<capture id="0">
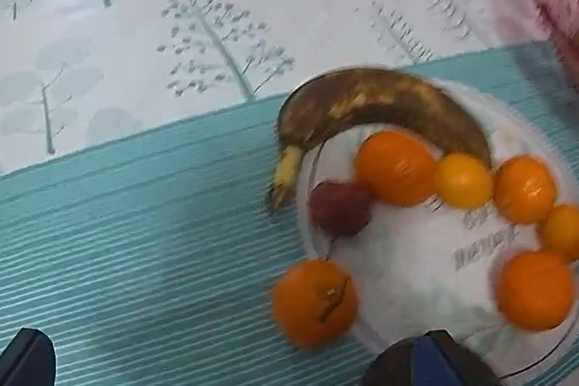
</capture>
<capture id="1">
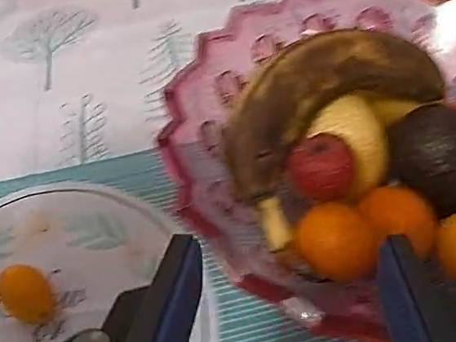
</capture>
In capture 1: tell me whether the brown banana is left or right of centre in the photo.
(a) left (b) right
(b) right

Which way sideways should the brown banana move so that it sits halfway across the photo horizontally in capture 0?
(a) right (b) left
(b) left

